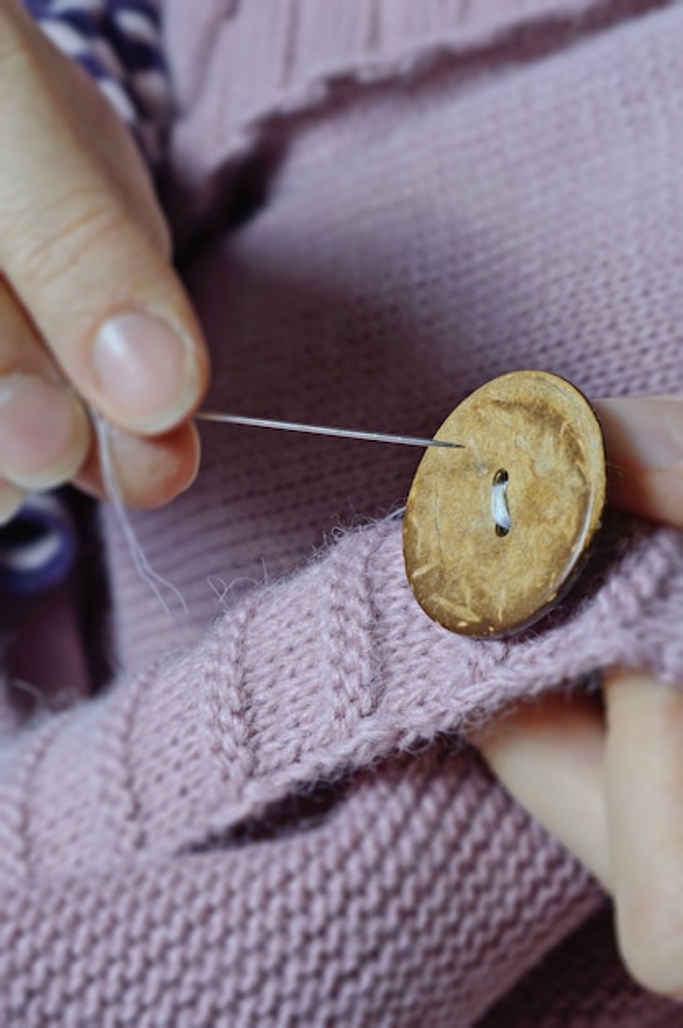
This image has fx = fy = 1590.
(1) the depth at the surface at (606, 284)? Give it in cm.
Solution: 20.2 cm
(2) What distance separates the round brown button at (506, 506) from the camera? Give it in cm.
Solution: 15.9 cm
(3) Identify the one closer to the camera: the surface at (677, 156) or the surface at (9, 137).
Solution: The surface at (9, 137)
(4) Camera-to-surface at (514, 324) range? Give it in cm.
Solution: 20.6 cm
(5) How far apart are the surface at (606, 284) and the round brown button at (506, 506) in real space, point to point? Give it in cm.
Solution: 5.4 cm
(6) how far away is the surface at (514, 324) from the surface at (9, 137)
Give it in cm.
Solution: 6.8 cm
